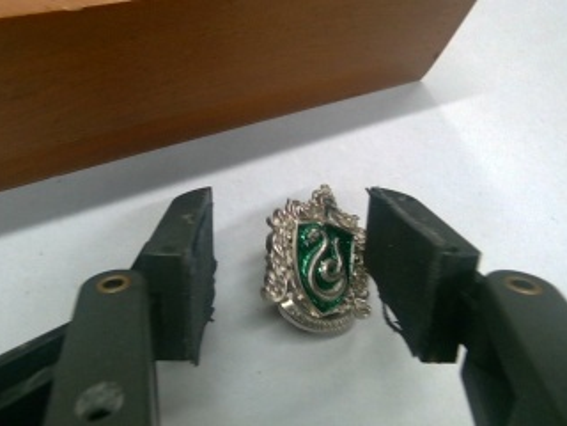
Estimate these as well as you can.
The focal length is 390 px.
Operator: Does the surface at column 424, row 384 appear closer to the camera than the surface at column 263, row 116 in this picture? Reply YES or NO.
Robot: YES
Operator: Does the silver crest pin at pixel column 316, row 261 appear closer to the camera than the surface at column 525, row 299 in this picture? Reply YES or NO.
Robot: NO
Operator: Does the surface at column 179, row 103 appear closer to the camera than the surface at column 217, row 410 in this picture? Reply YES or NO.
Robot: NO
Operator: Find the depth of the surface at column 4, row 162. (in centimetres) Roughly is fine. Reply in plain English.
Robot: The surface at column 4, row 162 sits about 10 cm away.
